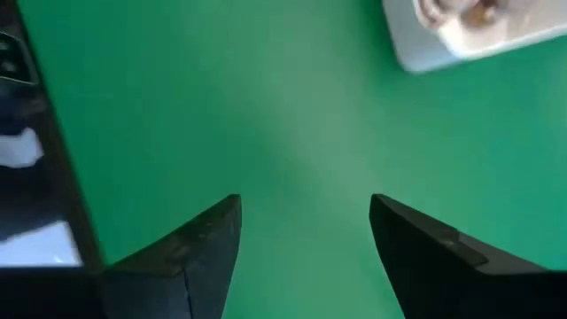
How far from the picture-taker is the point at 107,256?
281 millimetres

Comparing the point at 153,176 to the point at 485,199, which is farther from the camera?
the point at 485,199

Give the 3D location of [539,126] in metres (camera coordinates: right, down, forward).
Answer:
(0.282, -0.037, 0.314)

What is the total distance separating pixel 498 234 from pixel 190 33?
15.33 inches

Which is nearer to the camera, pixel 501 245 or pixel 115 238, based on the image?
pixel 115 238

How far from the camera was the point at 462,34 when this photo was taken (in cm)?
29.4

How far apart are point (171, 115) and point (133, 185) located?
7.8cm

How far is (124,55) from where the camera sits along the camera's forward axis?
0.270 meters

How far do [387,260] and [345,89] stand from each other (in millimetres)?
227

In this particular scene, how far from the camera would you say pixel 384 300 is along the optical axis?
0.310 meters

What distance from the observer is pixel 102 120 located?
272 millimetres

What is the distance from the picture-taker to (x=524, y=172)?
0.316 metres

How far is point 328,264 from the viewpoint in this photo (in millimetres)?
301

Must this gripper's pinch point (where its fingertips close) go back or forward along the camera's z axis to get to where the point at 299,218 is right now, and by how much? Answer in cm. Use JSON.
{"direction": "forward", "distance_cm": 18.6}

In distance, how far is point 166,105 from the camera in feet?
0.908

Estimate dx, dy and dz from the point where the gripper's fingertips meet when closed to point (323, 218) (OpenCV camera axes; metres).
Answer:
(0.031, 0.042, 0.189)

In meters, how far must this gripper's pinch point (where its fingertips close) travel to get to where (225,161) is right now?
0.190

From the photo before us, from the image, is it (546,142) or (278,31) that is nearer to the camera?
(278,31)

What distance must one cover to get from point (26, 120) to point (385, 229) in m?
0.329

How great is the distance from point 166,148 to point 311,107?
0.485 ft

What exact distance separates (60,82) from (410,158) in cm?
35.2

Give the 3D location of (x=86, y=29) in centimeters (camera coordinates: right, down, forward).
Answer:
(-18.4, -12.2, 26.6)

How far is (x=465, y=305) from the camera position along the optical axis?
0.060m

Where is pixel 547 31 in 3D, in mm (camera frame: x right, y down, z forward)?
(236, -115, 256)

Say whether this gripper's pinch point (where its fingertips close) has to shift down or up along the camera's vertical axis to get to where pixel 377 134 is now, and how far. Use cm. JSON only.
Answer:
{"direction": "up", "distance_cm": 4.5}
